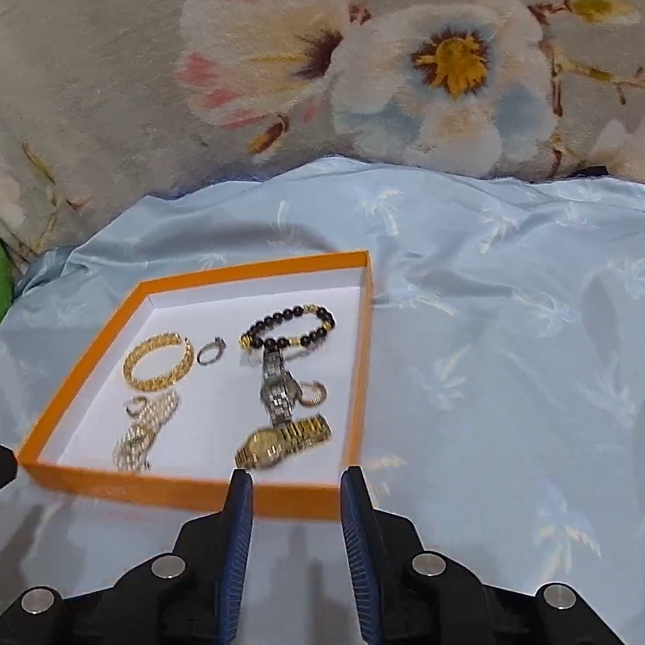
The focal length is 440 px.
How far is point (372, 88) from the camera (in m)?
0.34
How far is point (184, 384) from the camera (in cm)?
29.6
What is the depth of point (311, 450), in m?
0.23
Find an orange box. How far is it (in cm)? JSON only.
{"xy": [67, 448], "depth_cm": 27.2}
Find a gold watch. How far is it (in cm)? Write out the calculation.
Position in the image: (266, 444)
Endpoints: (235, 462), (325, 420)
Size in pixels = √((325 − 235)² + (462 − 420)²) = 99 px
Physical size ≈ 5.3 cm
Depth = focal length × physical size ÷ size in pixels = 440 × 5.3 ÷ 99 = 23.6 cm
